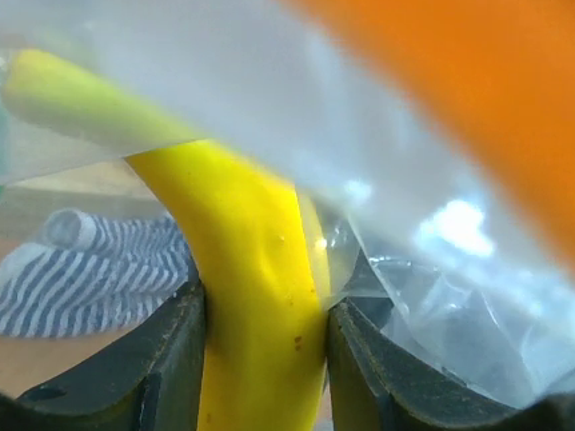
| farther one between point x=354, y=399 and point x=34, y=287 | point x=34, y=287 |
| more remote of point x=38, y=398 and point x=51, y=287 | point x=51, y=287 |
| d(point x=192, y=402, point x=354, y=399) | 0.04 m |
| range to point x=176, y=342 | 0.10 m |
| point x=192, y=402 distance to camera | 0.11 m |
